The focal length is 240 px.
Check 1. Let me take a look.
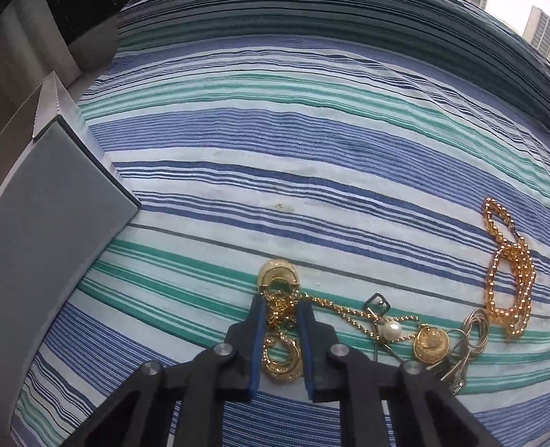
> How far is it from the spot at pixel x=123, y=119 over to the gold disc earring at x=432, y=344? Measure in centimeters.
~35.3 centimeters
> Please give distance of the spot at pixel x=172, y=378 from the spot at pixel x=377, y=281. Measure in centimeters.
Somewhere around 11.3 centimeters.
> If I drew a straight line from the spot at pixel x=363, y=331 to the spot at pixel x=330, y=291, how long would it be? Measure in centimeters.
That's roughly 3.0 centimeters.
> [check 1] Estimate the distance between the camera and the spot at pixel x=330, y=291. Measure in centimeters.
Depth: 12.5 centimeters.
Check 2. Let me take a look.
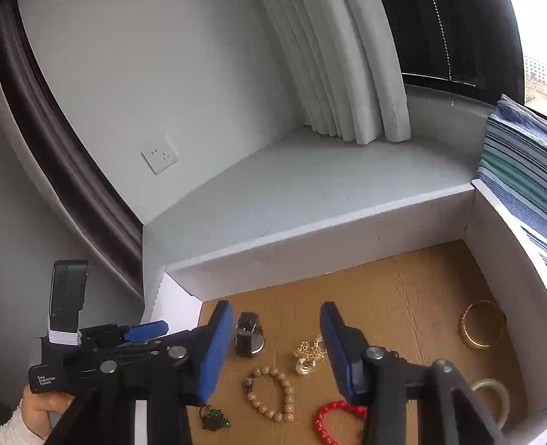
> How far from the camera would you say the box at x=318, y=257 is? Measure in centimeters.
Depth: 31.8 centimeters.
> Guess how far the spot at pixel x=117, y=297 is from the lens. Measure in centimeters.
The camera is 79.2 centimeters from the spot at pixel x=117, y=297.
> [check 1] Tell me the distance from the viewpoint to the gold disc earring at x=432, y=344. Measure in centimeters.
I'd say 10.2 centimeters.
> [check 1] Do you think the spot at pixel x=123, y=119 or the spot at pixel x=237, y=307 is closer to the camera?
It looks like the spot at pixel x=237, y=307 is nearer.
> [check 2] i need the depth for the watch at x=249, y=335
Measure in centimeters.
That's 28.3 centimeters.
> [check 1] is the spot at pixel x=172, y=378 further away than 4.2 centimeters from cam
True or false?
true
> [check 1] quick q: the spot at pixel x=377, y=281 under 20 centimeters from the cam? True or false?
true
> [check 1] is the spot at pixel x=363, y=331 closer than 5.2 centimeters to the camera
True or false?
false
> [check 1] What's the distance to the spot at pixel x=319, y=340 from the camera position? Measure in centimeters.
I'd say 8.5 centimeters.
